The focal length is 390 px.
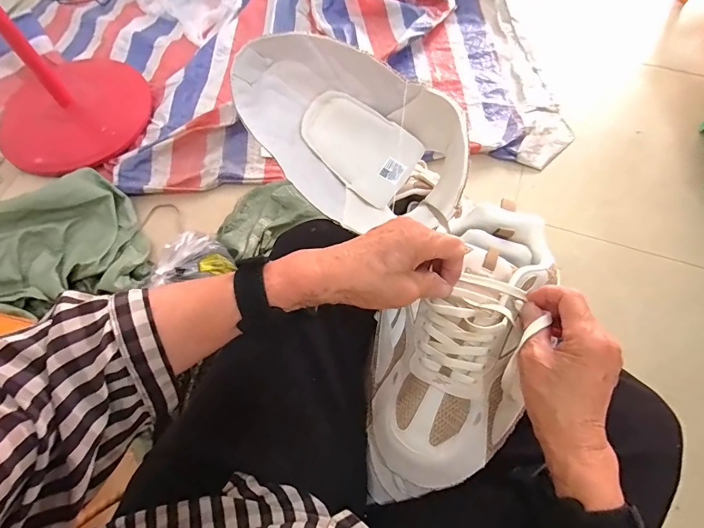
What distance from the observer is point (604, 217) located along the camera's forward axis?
37.15 inches

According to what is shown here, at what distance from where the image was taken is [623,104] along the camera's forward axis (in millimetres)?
1057

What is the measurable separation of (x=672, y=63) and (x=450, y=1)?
27.48 inches

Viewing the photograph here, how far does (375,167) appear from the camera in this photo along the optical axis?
473mm

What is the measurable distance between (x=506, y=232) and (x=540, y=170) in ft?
2.194

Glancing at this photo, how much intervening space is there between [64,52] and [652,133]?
1756 millimetres

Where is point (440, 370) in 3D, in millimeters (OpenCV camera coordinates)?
(83, 100, 369)

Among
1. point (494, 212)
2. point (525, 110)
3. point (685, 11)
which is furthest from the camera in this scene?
point (685, 11)

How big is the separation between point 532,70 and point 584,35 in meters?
0.290

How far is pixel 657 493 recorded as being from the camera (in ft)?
1.191

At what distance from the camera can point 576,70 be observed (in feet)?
3.675

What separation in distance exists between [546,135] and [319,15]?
756 millimetres

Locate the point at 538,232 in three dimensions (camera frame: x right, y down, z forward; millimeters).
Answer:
(189, -32, 398)

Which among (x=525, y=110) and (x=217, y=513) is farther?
(x=525, y=110)

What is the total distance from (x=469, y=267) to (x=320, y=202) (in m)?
0.175

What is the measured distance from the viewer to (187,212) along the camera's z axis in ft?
3.169

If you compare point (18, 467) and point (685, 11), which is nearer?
point (18, 467)

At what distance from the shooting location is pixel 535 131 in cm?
100.6

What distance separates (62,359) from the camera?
0.242m

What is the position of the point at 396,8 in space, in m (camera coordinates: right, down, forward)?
(0.137, -0.787, 1.209)

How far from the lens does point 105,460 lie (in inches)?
11.17

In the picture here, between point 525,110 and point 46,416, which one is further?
point 525,110

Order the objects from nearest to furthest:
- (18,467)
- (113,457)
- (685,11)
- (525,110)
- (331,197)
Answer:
(18,467)
(113,457)
(331,197)
(525,110)
(685,11)
